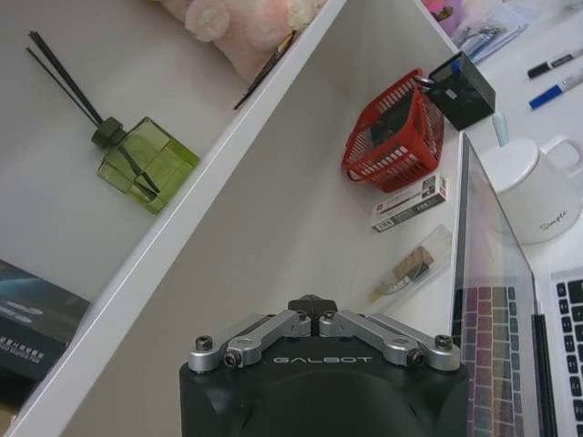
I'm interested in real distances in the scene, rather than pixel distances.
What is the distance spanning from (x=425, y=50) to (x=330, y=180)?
24.2 cm

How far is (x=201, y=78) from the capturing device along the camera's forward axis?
0.516 m

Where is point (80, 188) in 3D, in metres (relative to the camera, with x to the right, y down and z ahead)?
(-0.233, -0.040, 0.391)

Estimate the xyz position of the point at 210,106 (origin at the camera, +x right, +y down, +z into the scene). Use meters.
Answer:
(-0.118, -0.169, 0.513)

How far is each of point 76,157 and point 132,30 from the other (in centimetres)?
19.4

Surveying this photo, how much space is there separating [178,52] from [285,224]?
28.6 centimetres

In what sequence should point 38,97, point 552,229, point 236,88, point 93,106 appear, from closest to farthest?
point 552,229, point 38,97, point 93,106, point 236,88

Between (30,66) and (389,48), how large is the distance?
1.557 feet

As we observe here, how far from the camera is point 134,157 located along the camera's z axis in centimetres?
39.1

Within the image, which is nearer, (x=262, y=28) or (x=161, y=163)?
(x=161, y=163)

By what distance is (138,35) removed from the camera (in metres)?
0.468

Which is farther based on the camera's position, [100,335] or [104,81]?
[104,81]

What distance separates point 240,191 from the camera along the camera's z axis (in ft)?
1.505

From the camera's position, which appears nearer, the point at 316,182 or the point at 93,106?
the point at 93,106

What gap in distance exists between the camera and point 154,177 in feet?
1.313

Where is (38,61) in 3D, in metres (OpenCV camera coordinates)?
(-0.276, -0.177, 0.386)

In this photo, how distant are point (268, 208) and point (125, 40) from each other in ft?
0.924

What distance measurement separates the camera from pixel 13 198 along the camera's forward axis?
13.91 inches

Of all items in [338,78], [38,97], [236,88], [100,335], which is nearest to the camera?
[100,335]

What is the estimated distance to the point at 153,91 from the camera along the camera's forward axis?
460mm

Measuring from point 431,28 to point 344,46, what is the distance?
0.131 meters

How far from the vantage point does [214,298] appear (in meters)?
0.409

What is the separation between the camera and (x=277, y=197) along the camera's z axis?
49.3cm
